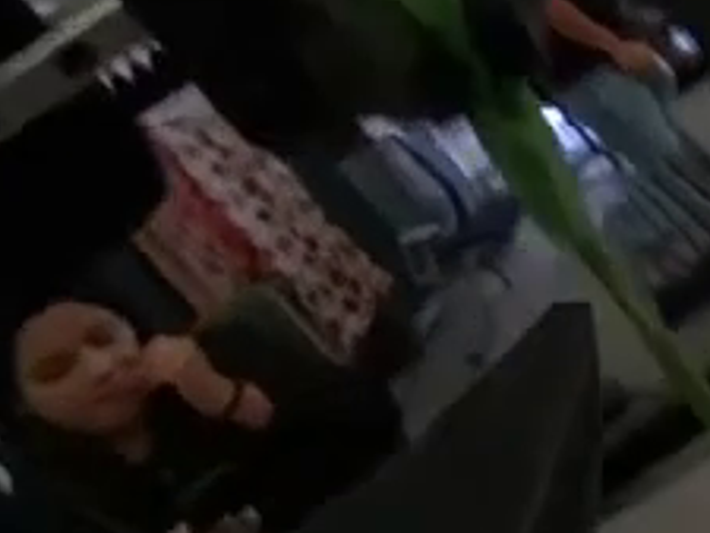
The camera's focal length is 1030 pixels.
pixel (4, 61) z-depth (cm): 19
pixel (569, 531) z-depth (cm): 8
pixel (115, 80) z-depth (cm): 19
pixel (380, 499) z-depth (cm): 7
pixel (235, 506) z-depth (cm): 136
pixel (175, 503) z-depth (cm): 139
